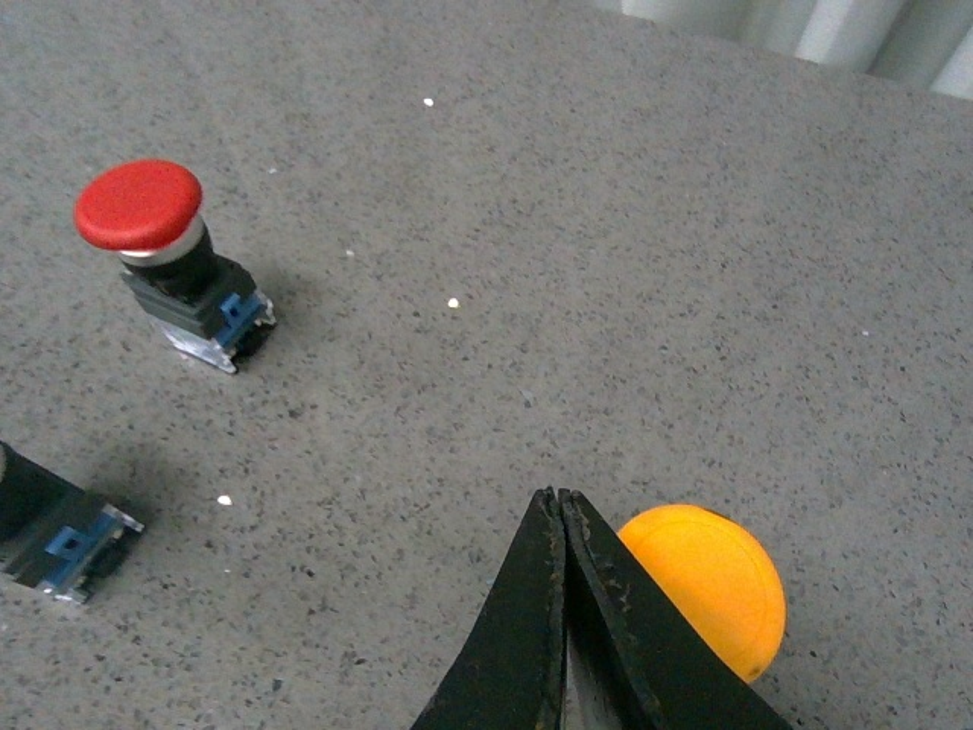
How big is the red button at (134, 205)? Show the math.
Physical span ≈ 3.7 cm
Opposite edges: (76, 205), (199, 205)
Span in pixels = 199 - 76 = 123 px
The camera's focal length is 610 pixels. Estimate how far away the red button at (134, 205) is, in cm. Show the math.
Distance from the camera = focal length · physical span / span in pixels = 610 · 3.7 / 123 = 18.3 cm
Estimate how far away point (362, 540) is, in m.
0.207
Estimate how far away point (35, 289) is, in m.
0.261
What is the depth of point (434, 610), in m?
0.195
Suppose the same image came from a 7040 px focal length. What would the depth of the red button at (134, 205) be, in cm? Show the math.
Distance from the camera = focal length · physical span / span in pixels = 7040 · 3.7 / 123 = 211.8 cm
